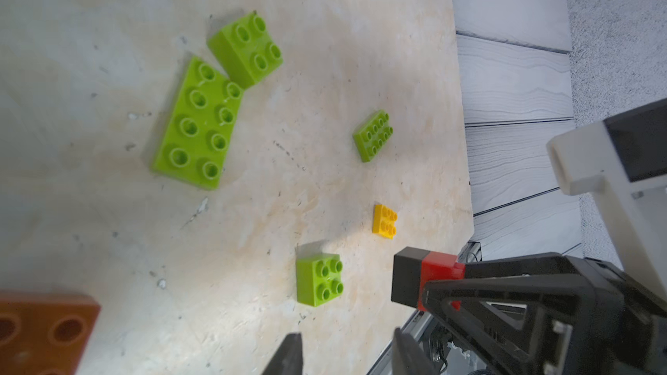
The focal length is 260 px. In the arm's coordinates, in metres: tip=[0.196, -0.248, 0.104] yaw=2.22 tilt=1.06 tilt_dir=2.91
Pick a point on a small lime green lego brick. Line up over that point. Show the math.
Small lime green lego brick: pixel (318, 269)
Spot straight below the gripper: (210, 299)
Gap right in the picture: about 0.069 m
Gap up in the picture: about 0.009 m
Picture right, in the arm's axes = (cos(yaw), sin(yaw)) = (cos(2.22), sin(2.22)) = (-0.605, 0.797)
Picture up, in the arm's axes = (-sin(yaw), cos(yaw)) = (-0.797, -0.605)
Move = gap right * picture right + gap up * picture up = 0.069 * (-0.605, 0.797) + 0.009 * (-0.797, -0.605) = (-0.049, 0.050) m
Goal = tip + move = (0.196, -0.248) + (-0.049, 0.050) = (0.147, -0.198) m
Length of the move = sqrt((-0.049)^2 + 0.050^2) = 0.070 m
Already lined up (within 0.02 m)? 0.070 >= 0.02, so no
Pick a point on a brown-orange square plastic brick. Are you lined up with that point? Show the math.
Brown-orange square plastic brick: pixel (32, 335)
Spot straight below the gripper: (210, 299)
Gap right in the picture: about -0.069 m
Gap up in the picture: about 0.006 m, ignoring height (the point only appears below the landing spot because of the viewpoint)
Picture right, in the arm's axes = (cos(yaw), sin(yaw)) = (cos(2.22), sin(2.22)) = (-0.605, 0.797)
Picture up, in the arm's axes = (-sin(yaw), cos(yaw)) = (-0.797, -0.605)
Move = gap right * picture right + gap up * picture up = -0.069 * (-0.605, 0.797) + 0.006 * (-0.797, -0.605) = (0.037, -0.059) m
Goal = tip + move = (0.196, -0.248) + (0.037, -0.059) = (0.233, -0.307) m
Length of the move = sqrt(0.037^2 + (-0.059)^2) = 0.070 m
Lined up (within 0.02 m)? 0.070 >= 0.02, so no
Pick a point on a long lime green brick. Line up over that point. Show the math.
Long lime green brick: pixel (193, 148)
Spot straight below the gripper: (210, 299)
Gap right in the picture: about -0.018 m
Gap up in the picture: about 0.078 m
Picture right, in the arm's axes = (cos(yaw), sin(yaw)) = (cos(2.22), sin(2.22)) = (-0.605, 0.797)
Picture up, in the arm's axes = (-sin(yaw), cos(yaw)) = (-0.797, -0.605)
Move = gap right * picture right + gap up * picture up = -0.018 * (-0.605, 0.797) + 0.078 * (-0.797, -0.605) = (-0.051, -0.062) m
Goal = tip + move = (0.196, -0.248) + (-0.051, -0.062) = (0.145, -0.310) m
Length of the move = sqrt((-0.051)^2 + (-0.062)^2) = 0.080 m
Already lined up (within 0.02 m)? 0.080 >= 0.02, so no
